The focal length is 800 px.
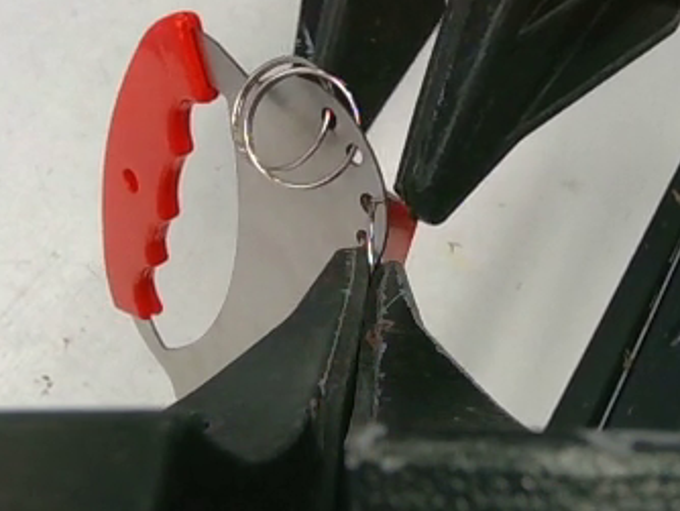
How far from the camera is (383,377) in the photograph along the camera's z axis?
9.0 cm

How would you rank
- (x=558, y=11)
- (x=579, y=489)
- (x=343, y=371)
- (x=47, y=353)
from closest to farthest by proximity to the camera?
(x=579, y=489), (x=343, y=371), (x=558, y=11), (x=47, y=353)

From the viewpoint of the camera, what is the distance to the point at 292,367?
9.4 cm

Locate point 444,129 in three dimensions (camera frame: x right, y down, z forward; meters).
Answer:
(0.019, -0.023, 0.144)

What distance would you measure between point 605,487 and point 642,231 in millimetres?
547

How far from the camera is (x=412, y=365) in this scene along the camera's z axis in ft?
0.309

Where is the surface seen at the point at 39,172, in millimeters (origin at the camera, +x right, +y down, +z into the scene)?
(-199, -56, 542)

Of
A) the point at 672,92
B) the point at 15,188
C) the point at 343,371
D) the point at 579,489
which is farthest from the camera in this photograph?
the point at 672,92

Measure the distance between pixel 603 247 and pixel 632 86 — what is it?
13.7 cm

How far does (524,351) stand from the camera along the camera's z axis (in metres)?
0.509

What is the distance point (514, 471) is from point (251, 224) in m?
0.162

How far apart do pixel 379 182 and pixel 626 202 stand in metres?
0.437

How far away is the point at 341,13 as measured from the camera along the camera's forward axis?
0.503 feet

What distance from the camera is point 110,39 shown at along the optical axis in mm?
581

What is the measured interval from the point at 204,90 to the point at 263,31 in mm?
406

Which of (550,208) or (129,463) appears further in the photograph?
(550,208)

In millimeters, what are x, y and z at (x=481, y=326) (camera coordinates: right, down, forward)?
(91, 45, 514)

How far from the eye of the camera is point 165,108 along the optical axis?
0.214 metres

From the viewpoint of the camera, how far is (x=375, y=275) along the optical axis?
13.4cm

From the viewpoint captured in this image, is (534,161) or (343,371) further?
(534,161)

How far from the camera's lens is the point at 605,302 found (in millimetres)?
522

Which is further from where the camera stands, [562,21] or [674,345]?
[674,345]

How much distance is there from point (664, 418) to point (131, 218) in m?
0.381
